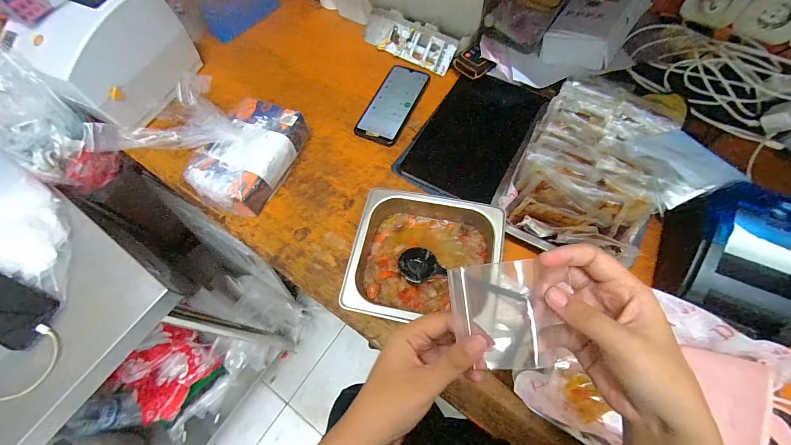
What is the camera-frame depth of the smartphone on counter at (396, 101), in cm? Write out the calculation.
Opposite edges: (412, 69), (371, 140)
Real size across the line of sight: about 15.0 cm
Size in pixels = sqrt((412 - 371)^2 + (140 - 69)^2) = 82 px
Focal length: about 340 px
Depth = focal length * real size / size in pixels = 340 * 15.0 / 82 = 62.2 cm
